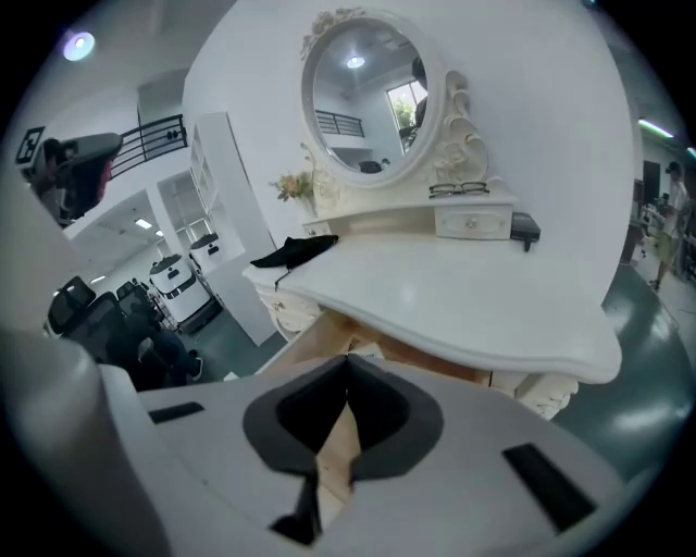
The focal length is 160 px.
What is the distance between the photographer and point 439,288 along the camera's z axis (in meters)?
0.221

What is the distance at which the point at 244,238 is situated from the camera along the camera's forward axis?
1131 millimetres

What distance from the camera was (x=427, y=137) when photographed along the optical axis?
330mm

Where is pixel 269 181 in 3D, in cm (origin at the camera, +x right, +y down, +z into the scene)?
(-47.5, -58.5, 87.7)

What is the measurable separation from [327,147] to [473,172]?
518mm

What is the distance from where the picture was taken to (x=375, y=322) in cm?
21.2

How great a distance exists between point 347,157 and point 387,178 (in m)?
0.200

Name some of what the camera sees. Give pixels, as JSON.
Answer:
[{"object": "small dark box", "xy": [523, 226]}]

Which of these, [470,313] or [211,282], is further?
[211,282]

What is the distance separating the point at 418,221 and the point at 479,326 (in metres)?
0.415

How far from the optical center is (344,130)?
47.9 cm

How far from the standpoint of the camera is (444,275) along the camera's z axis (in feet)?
0.795

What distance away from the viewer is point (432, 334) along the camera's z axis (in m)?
0.162

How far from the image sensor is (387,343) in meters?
0.321

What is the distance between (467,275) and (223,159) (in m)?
1.541

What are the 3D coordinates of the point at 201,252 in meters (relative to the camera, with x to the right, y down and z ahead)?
(-2.007, -0.314, 1.831)

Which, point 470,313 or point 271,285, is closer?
point 470,313

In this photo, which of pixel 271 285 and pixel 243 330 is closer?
pixel 271 285
